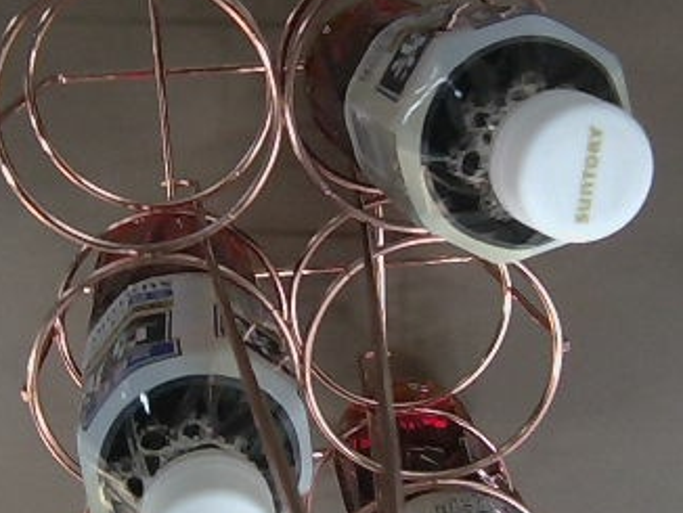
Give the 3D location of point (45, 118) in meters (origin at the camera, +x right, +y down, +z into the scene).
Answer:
(-0.136, -0.063, 0.443)

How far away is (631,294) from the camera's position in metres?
0.440

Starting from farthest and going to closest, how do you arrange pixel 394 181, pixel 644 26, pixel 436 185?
pixel 644 26
pixel 394 181
pixel 436 185

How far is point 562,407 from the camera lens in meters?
0.452

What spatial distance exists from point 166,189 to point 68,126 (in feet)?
0.175

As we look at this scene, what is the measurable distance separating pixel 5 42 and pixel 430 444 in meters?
0.258

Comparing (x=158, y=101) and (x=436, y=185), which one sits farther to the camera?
(x=158, y=101)

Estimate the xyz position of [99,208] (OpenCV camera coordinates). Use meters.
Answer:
(-0.112, -0.022, 0.450)

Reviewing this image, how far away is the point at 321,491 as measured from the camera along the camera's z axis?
0.469m

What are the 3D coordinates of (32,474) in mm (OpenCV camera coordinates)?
(-152, 107, 479)

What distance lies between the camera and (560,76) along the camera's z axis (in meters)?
0.251

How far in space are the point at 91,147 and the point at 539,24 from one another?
251mm

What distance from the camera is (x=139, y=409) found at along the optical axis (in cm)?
25.6

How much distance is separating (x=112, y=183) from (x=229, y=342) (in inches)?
7.62

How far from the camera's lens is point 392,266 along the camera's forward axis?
1.459ft

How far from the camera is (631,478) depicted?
0.457m

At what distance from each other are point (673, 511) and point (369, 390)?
15.2 centimetres

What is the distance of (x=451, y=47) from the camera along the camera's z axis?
0.262m

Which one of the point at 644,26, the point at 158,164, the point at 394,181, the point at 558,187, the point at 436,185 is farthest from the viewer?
the point at 158,164

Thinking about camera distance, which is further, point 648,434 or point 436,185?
point 648,434

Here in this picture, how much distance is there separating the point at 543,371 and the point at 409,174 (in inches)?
8.36

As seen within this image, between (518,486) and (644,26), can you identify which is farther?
(518,486)

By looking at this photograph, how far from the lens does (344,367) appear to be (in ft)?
1.498
